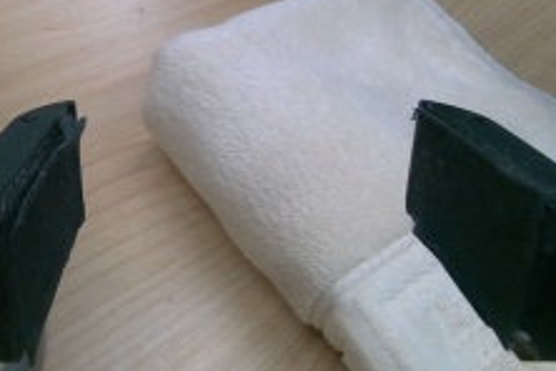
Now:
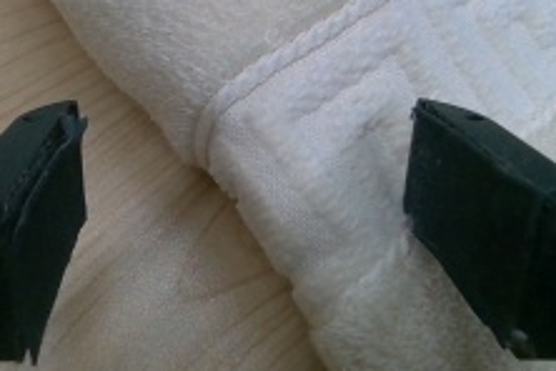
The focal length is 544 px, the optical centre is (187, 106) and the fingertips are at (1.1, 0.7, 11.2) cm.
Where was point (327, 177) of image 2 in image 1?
[405, 342]
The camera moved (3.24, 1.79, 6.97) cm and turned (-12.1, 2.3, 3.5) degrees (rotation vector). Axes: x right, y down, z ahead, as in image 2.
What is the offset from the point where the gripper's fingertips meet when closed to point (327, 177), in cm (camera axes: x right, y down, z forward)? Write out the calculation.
Match in image 1: (405, 342)
Lens distortion: too large to triangulate
Depth by eye ≈ 9.6 cm
Right of the camera = (x - centre x) · depth / focal length = (327 - 187) · 9.6 / 544 = 2.5 cm
Down from the camera = (y - centre y) · depth / focal length = (177 - 106) · 9.6 / 544 = 1.3 cm
Offset = (right, down, depth) - fingertips = (2.5, 1.3, 9.6) - (1.1, 0.7, 11.2) = (1.4, 0.6, -1.6) cm
Is that point where the fingertips would close? yes
